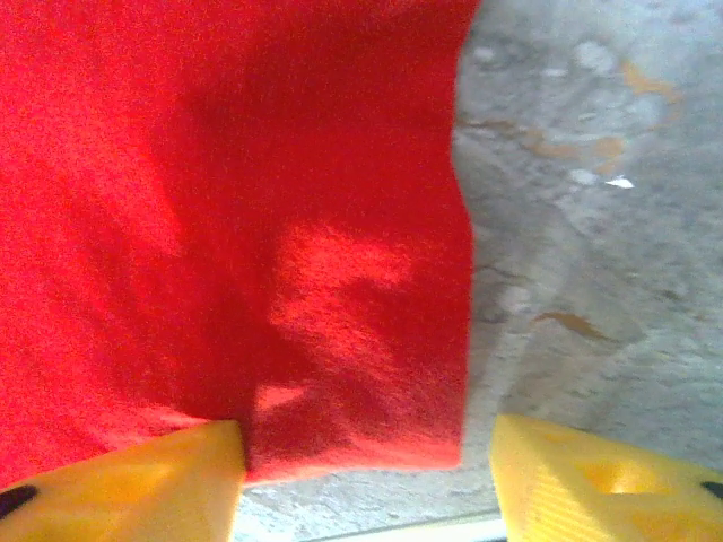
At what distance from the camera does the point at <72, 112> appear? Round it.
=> ~0.08 metres
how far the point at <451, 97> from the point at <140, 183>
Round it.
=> ~0.06 metres
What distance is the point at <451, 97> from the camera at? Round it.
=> ~0.07 metres
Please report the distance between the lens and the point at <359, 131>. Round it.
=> ~0.07 metres
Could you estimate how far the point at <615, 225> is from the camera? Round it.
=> ~0.07 metres
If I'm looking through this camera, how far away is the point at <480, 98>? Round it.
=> ~0.07 metres
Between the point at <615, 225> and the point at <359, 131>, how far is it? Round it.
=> ~0.04 metres
